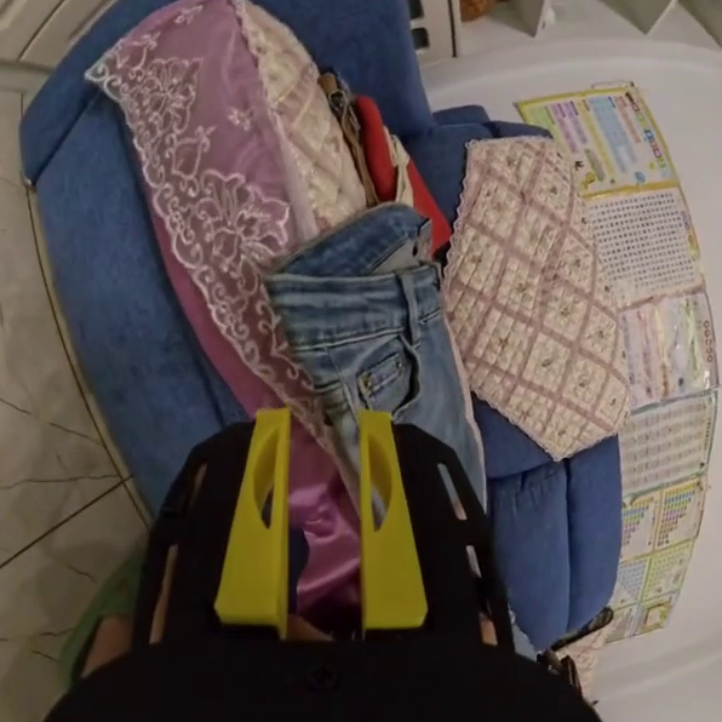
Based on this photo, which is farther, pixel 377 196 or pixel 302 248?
pixel 377 196

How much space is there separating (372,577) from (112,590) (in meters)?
0.77

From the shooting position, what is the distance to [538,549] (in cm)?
111.6

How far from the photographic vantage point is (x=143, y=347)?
43.2 cm

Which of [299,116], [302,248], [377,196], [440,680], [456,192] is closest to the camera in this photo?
[440,680]

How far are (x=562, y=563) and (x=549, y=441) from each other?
64.5 centimetres

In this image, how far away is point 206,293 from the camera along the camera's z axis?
1.029 ft

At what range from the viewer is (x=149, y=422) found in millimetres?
468

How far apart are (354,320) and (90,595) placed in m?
0.74

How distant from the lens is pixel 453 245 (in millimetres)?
950

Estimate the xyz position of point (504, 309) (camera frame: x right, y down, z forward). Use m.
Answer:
(0.426, -0.161, 0.978)

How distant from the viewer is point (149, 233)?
38.5 cm

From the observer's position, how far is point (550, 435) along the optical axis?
104.5cm

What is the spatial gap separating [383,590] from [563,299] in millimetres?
1164

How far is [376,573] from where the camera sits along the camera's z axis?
6.4cm

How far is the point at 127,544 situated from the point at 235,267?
0.68m

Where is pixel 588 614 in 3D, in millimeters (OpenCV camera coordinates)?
(1266, 1271, 1262)

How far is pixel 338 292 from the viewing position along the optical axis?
0.29 metres

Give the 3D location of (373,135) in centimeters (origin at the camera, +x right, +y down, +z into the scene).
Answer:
(2.9, -39.2, 53.1)

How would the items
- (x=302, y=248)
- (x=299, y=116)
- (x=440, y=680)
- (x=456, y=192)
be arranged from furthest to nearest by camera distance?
(x=456, y=192) → (x=299, y=116) → (x=302, y=248) → (x=440, y=680)

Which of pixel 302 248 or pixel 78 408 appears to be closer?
pixel 302 248

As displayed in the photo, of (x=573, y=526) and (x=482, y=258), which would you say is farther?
(x=573, y=526)

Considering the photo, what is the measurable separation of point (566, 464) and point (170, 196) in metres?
1.42
